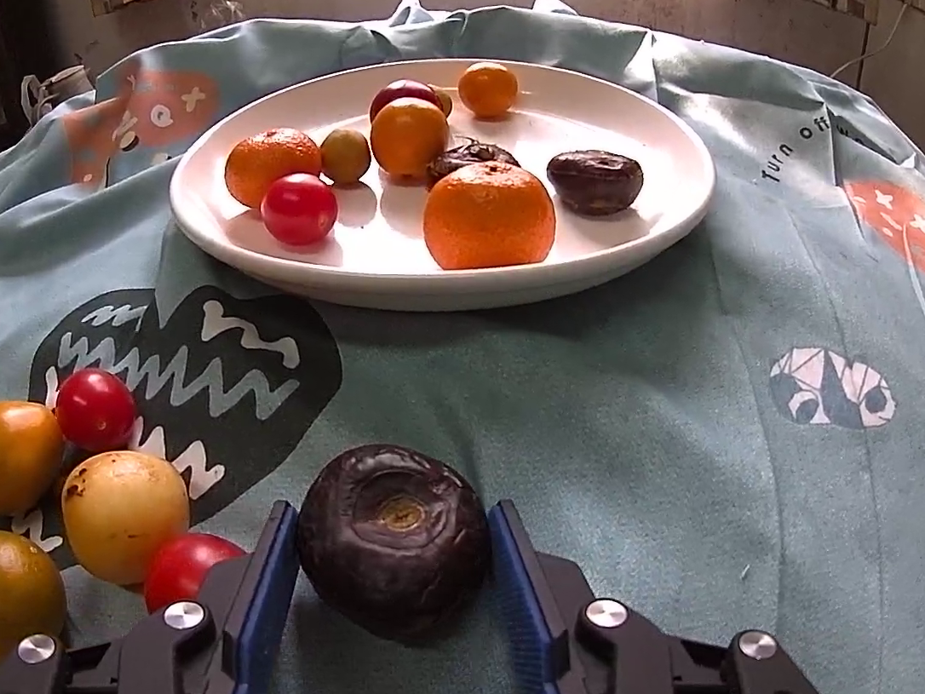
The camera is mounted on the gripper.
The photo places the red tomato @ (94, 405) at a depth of 149 millimetres.
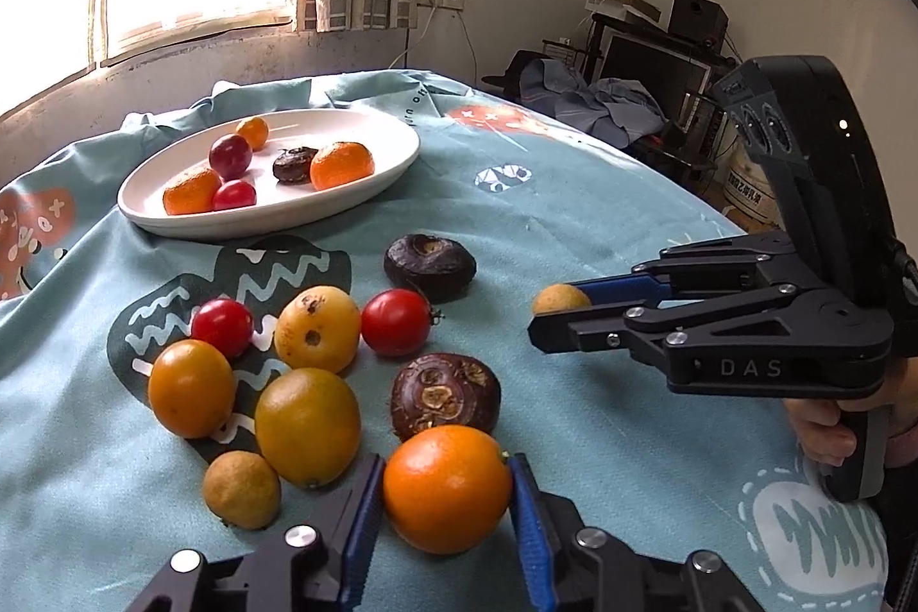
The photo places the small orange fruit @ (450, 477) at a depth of 101 millimetres.
